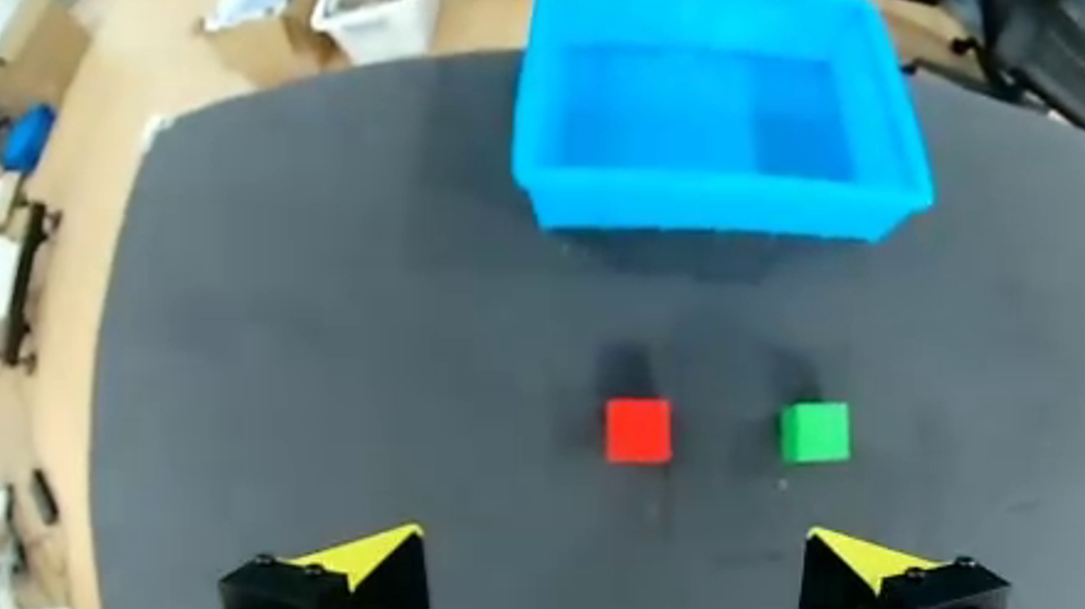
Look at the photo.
is the red cube seen at (637,420) thinner than 7.5 cm across
Yes
Find the distance between the red cube seen at (637,420) and the camera. In centimeters, please.
It's 26.1 cm away.
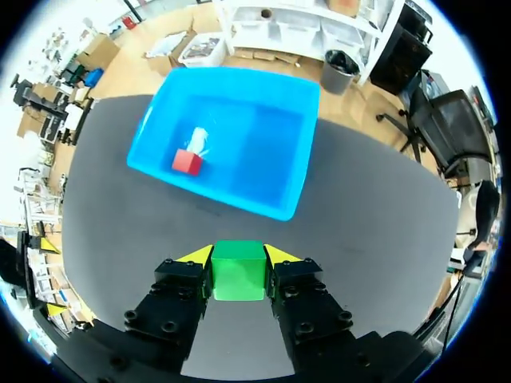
is the small red cube seen at (187,163) thinner than 4.9 cm across
Yes
Find the distance between the blue plastic box seen at (258,116) and the camera. In centimeters, please.
It's 24.2 cm away.
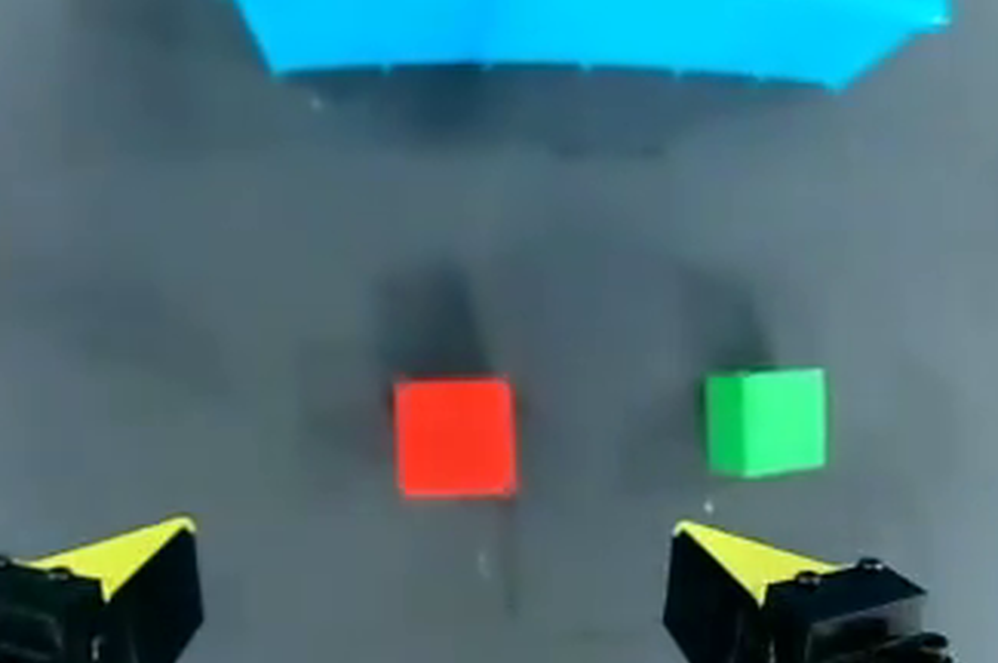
Find the distance between the small red cube seen at (449,425) and the camera. In centimeters, please.
It's 16.8 cm away.
